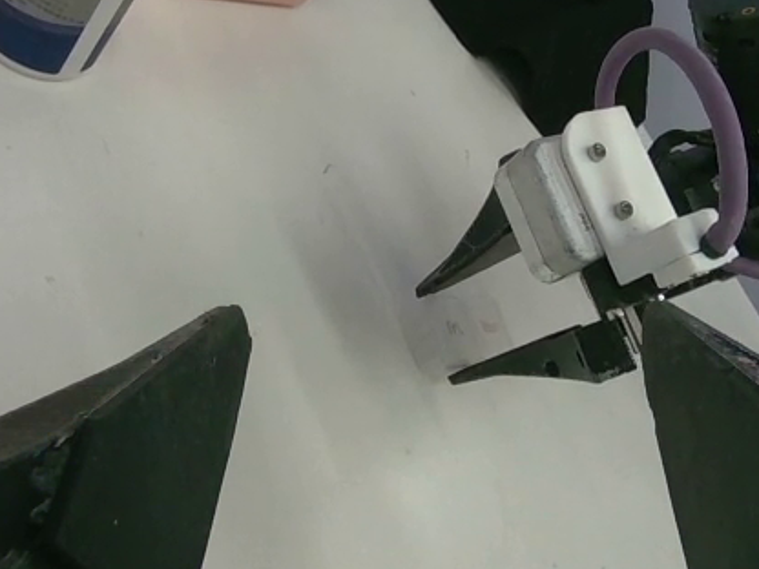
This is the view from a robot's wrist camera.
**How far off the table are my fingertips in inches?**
6.3 inches

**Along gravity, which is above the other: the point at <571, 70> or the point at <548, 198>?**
The point at <548, 198>

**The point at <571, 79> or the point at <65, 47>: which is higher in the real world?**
The point at <571, 79>

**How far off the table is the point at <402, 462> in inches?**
0.0 inches

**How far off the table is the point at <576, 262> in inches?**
6.0 inches

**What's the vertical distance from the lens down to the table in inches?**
10.0 inches

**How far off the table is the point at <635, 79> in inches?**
2.4 inches

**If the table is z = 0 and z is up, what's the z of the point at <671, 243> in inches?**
7.0 inches

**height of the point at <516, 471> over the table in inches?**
0.0 inches

